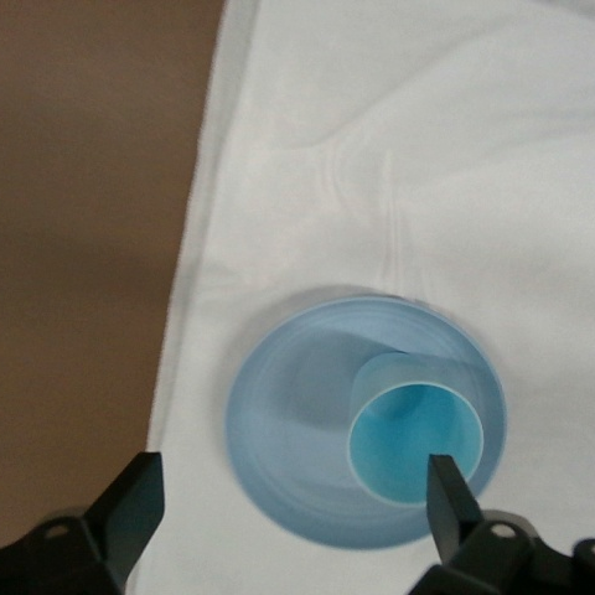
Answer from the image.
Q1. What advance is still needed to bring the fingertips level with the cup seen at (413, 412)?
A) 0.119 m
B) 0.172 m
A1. B

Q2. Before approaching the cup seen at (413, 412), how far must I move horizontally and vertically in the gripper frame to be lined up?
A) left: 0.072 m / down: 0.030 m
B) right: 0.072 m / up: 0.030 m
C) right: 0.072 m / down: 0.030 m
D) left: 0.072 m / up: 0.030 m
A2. C

